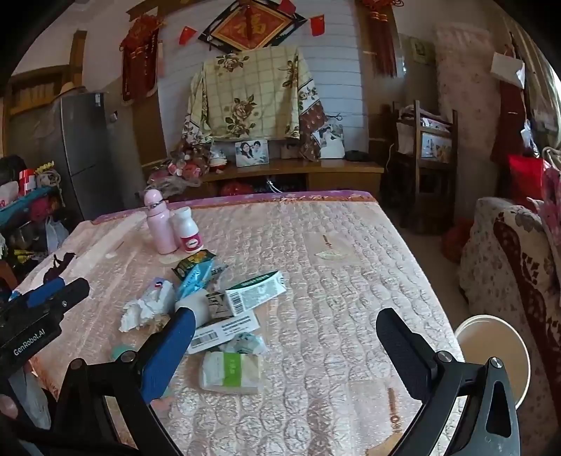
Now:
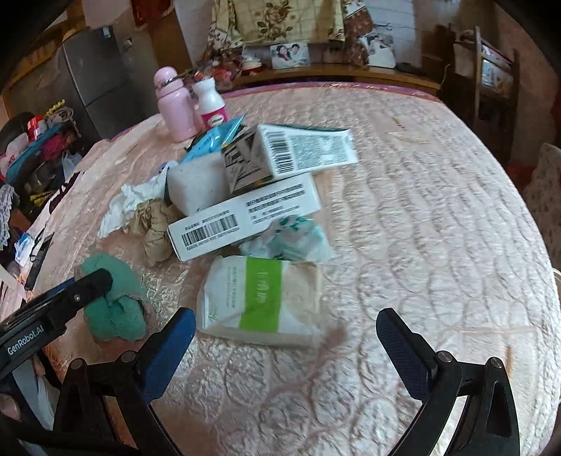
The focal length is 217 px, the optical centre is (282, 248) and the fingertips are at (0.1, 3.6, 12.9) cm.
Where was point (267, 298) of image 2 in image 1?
[235, 372]
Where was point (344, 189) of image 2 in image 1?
[277, 309]
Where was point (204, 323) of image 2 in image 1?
[204, 384]
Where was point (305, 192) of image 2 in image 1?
[250, 320]
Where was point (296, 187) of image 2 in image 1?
[246, 317]
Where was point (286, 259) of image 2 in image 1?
[243, 352]
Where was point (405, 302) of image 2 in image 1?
[309, 371]
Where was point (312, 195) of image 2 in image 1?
[254, 320]
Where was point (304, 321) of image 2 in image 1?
[253, 381]
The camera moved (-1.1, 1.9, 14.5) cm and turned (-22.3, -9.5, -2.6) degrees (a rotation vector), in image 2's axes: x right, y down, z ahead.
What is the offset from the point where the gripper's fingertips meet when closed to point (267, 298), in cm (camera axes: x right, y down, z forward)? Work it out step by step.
Match in image 1: (235, 372)
Lens distortion: too large to triangulate
Depth by eye: about 12.3 cm
Right of the camera = (x - centre x) * depth / focal length = (267 - 282) * 12.3 / 217 = -0.9 cm
Down from the camera = (y - centre y) * depth / focal length = (298 - 248) * 12.3 / 217 = 2.8 cm
From the fingertips = (right, down, depth) - fingertips = (-0.9, 2.8, 12.3) - (0.1, 3.6, 12.9) = (-1.0, -0.8, -0.6) cm
Would closing now pinch that exact spot? yes
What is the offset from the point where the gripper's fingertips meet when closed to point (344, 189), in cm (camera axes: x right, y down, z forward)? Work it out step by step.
Match in image 1: (277, 309)
Lens distortion: too large to triangulate
Depth by eye: about 19.6 cm
Right of the camera: about 5.9 cm
Down from the camera: about -5.6 cm
From the fingertips = (right, down, depth) - fingertips = (5.9, -5.6, 19.6) - (0.1, 3.6, 12.9) = (5.8, -9.2, 6.7) cm
Would closing now pinch that exact spot? no
